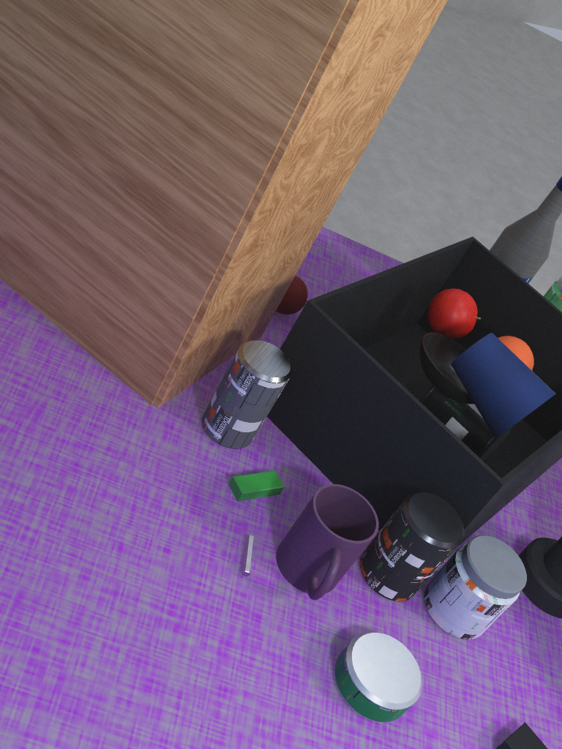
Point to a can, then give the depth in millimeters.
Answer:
[377,676], 963 millimeters

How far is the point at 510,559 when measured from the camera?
107.3 cm

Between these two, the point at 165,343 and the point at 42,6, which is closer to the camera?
the point at 42,6

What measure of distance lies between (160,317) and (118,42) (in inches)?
11.43

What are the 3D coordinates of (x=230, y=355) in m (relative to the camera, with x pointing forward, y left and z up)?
(1.266, 0.064, 0.025)

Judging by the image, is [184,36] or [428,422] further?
[428,422]

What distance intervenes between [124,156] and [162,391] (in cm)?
27.2

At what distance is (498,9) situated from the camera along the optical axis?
17.130ft

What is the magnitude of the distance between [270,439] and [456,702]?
0.367 m

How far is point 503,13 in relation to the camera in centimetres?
526.0

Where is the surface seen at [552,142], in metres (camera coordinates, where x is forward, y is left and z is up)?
(4.227, -1.162, 0.996)

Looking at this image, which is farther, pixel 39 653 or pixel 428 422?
pixel 428 422

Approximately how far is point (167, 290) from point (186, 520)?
249 millimetres

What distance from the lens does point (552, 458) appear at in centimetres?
130.9

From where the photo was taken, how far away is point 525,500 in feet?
4.328

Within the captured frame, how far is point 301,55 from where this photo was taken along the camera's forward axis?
879 millimetres

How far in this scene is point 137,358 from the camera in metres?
1.131

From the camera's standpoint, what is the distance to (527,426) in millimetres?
1443
